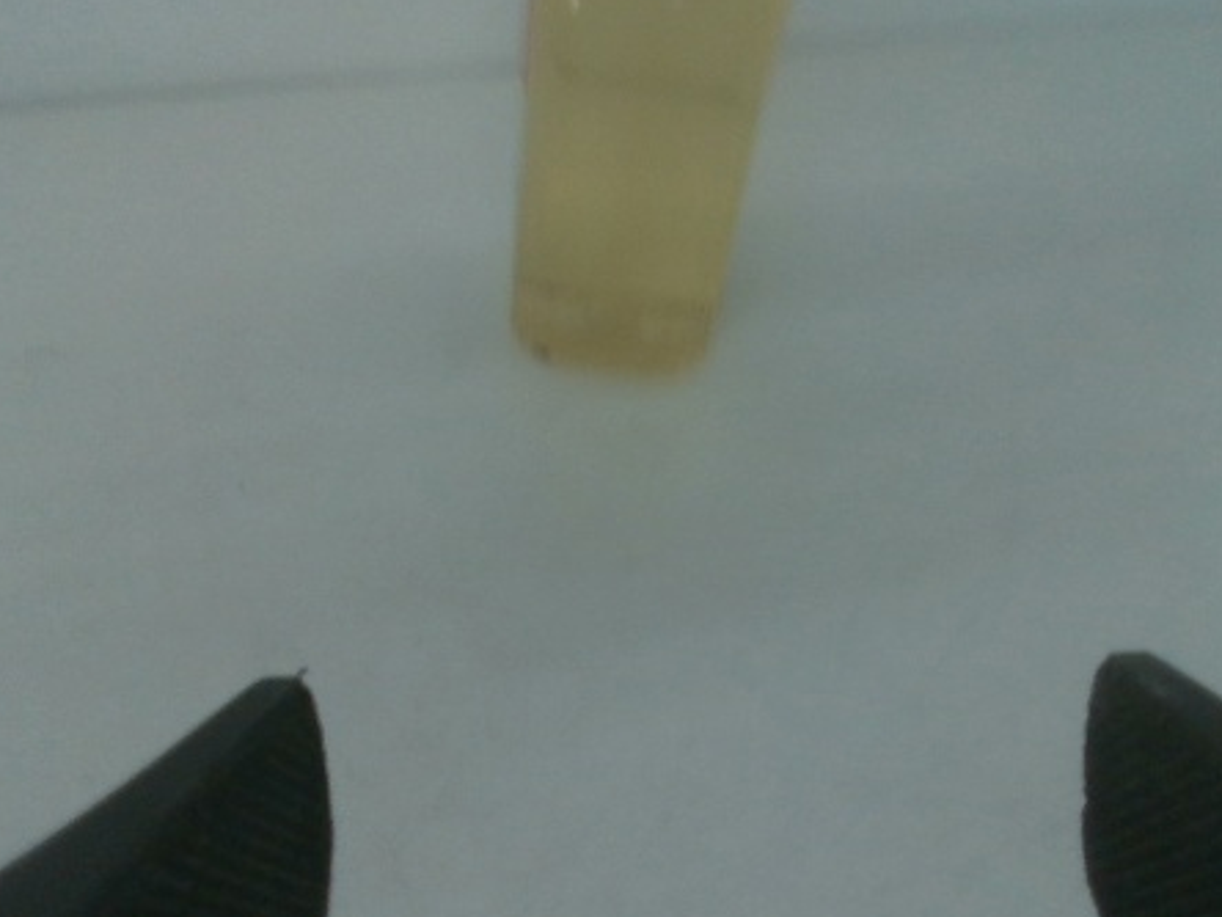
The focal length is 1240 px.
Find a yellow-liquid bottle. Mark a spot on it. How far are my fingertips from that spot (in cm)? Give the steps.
Where the fingertips would meet: at (713, 746), depth: about 11.9 cm
Yellow-liquid bottle: at (656, 15), depth: about 28.3 cm
Forward = object depth - fingertip depth = 28.3 - 11.9 = 16.4 cm
Right of the fingertips: about -0.8 cm
Down from the fingertips: about -12.7 cm
Total distance = sqrt(forward^2 + right^2 + down^2) = sqrt(16.4^2 + (-0.8)^2 + (-12.7)^2) = 20.8 cm
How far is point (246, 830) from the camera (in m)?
0.10
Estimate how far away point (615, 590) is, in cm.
32.1
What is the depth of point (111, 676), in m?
0.29
